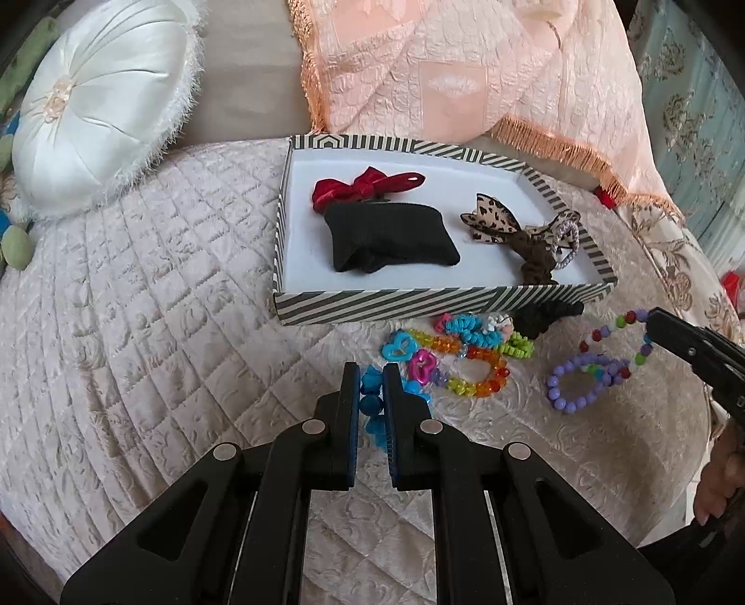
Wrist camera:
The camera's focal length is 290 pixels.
**Question:** Sweeping the peach fringed throw closer to the red bow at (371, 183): fingers go on which side of the peach fringed throw, left or right, in the camera view?
**Answer:** right

**Question:** Should a centred tool travel away from or towards the left side of the frame to grab the peach fringed throw?
**Answer:** away from

**Question:** In pixel coordinates where y counts downward from the top row, which of the red bow or the peach fringed throw has the larger y value?
**Answer:** the red bow

**Question:** Which of the peach fringed throw or the red bow would a wiper moving upward from the image's bottom border reach sooner?
**Answer:** the red bow

